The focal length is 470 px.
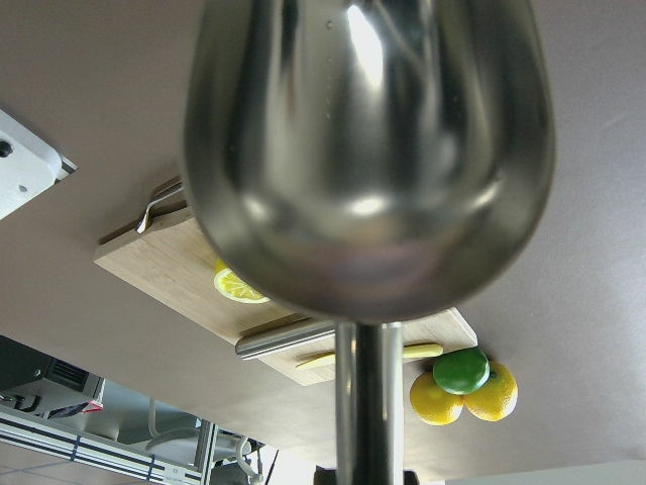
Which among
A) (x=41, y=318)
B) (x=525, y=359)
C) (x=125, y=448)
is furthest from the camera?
(x=125, y=448)

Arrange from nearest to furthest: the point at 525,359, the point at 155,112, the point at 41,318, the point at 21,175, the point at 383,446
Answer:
the point at 383,446
the point at 155,112
the point at 21,175
the point at 41,318
the point at 525,359

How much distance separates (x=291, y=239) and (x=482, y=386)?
1.673 ft

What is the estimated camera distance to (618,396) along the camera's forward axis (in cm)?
66.2

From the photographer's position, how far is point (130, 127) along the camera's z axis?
0.320 m

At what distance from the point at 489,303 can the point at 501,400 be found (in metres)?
0.140

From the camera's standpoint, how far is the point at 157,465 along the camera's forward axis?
129.3cm

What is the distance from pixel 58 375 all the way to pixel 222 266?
1409 millimetres

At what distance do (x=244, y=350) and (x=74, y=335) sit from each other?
221 millimetres

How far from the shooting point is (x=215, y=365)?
2.006ft

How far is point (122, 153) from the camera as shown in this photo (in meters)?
0.337

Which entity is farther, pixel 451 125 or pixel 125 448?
pixel 125 448

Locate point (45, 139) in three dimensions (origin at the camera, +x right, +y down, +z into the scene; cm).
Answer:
(-19.6, -7.1, 32.9)

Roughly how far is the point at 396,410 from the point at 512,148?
0.259ft

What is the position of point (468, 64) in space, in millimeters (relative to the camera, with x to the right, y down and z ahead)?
(40, -49, 129)

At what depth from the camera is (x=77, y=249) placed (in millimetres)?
425

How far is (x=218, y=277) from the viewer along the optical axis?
1.273 feet

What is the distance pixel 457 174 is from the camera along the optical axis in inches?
4.50

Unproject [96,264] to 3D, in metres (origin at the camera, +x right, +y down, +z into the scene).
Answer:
(-0.217, 0.022, 0.444)

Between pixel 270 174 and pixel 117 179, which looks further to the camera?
pixel 117 179

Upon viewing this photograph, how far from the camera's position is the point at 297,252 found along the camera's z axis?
102 millimetres

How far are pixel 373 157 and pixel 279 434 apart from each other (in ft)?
2.693

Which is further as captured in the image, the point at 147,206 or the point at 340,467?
the point at 147,206
